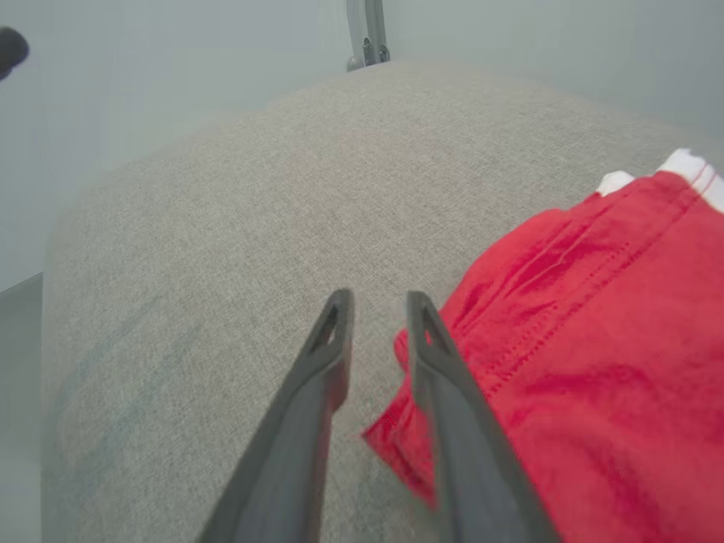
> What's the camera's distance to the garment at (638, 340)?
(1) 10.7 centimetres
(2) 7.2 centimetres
(1) 10.7 centimetres
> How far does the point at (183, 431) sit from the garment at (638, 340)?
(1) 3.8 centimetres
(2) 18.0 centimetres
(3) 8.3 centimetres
(2) 18.0 centimetres
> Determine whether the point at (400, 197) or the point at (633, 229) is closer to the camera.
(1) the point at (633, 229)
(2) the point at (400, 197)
(1) the point at (633, 229)
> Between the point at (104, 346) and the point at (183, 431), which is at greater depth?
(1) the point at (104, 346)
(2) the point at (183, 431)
(1) the point at (104, 346)
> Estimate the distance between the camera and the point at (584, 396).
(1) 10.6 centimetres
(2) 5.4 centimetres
(1) 10.6 centimetres
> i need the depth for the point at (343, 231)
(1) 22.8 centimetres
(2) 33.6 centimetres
(1) 22.8 centimetres
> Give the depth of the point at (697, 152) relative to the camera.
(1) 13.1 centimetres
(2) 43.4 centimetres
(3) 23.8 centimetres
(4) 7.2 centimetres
(3) 23.8 centimetres
